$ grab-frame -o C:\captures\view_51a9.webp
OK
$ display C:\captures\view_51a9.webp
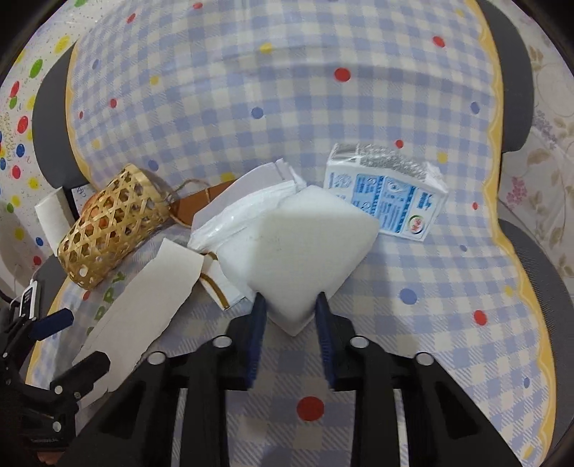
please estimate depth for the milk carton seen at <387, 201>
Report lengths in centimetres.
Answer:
17.4 centimetres
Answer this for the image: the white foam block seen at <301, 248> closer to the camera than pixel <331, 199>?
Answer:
yes
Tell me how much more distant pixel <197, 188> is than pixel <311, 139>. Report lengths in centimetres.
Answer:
3.5 centimetres
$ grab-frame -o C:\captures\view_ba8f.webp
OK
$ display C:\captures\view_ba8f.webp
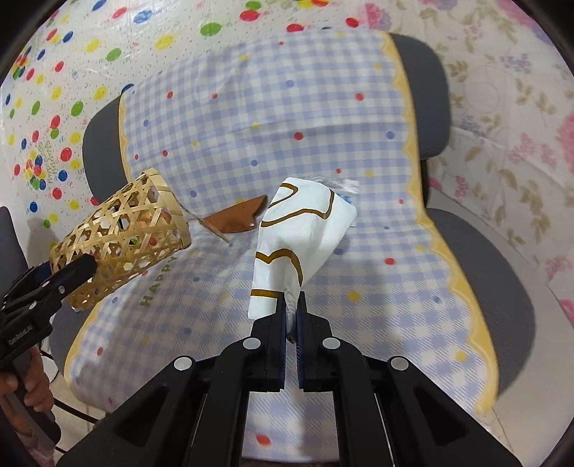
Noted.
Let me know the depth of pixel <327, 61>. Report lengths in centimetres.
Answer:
27.5 centimetres
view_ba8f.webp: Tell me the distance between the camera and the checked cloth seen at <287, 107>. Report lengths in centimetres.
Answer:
31.3 centimetres
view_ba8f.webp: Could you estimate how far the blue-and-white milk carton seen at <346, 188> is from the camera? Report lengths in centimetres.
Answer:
31.0 centimetres
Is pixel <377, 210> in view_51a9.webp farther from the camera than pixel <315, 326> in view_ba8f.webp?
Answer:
yes
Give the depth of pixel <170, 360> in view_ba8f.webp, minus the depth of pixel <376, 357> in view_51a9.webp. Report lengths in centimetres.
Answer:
11.9 centimetres
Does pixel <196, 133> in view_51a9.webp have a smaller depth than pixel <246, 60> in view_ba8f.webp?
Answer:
yes
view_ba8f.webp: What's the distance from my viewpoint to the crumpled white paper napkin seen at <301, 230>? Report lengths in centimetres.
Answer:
13.2 centimetres
